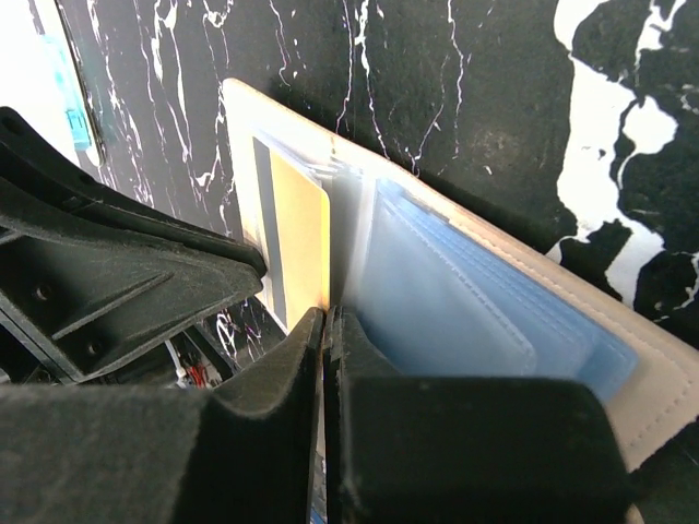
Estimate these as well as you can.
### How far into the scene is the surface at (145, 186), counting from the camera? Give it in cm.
32 centimetres

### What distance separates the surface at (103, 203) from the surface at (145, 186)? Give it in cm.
16 centimetres

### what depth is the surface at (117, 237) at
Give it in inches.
6 inches

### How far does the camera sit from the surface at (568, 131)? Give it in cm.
8 centimetres

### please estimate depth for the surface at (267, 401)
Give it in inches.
3 inches

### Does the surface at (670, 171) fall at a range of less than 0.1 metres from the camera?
Yes

